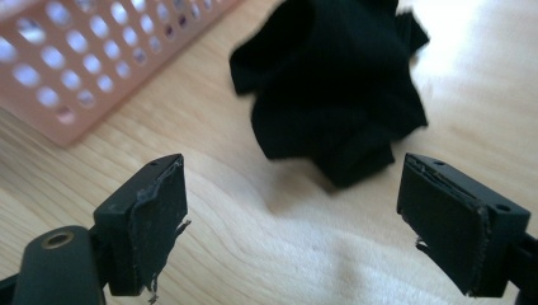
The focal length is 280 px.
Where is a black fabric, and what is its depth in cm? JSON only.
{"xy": [321, 62], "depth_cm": 11.9}
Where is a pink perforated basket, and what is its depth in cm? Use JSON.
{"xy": [84, 47], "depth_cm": 15.3}
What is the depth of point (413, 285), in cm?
13.2
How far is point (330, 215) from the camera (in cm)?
15.1
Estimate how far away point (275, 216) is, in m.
0.15
